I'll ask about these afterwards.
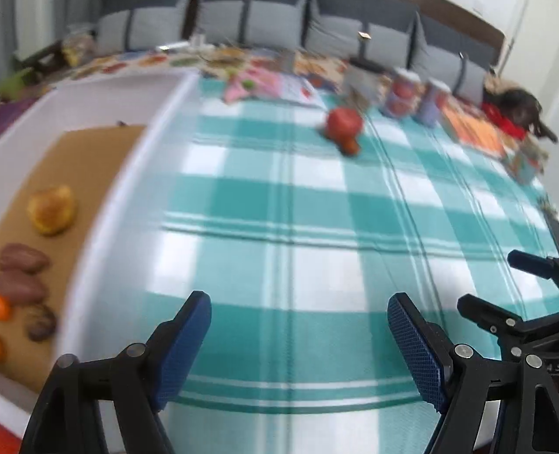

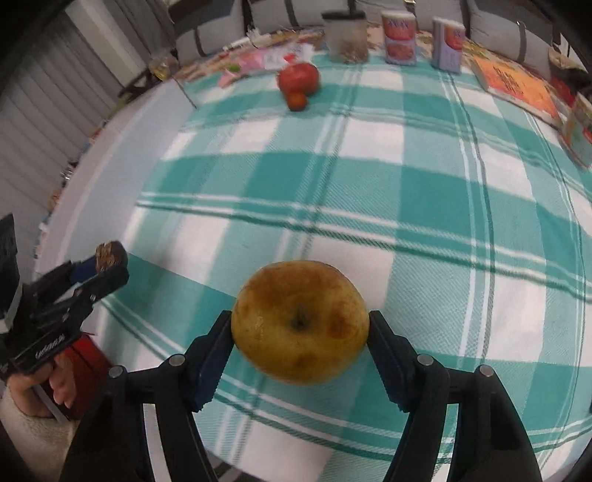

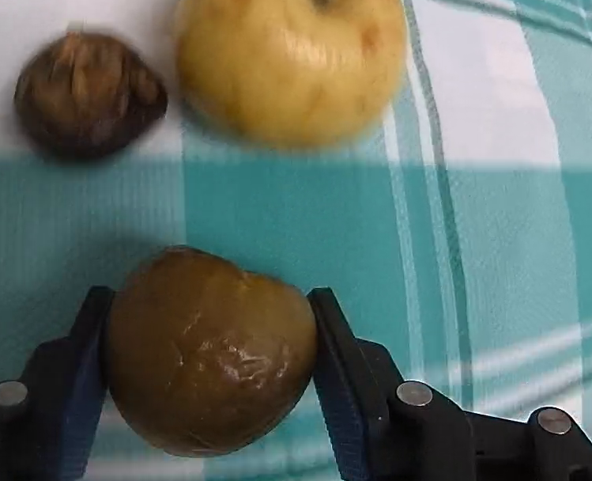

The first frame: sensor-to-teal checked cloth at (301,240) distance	30.2 centimeters
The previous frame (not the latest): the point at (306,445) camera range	14.0 centimeters
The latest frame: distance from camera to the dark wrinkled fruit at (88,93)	10.7 centimeters
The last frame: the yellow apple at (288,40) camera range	10.3 centimeters
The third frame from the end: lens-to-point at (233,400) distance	18.7 centimeters
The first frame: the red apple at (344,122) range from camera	41.3 centimeters
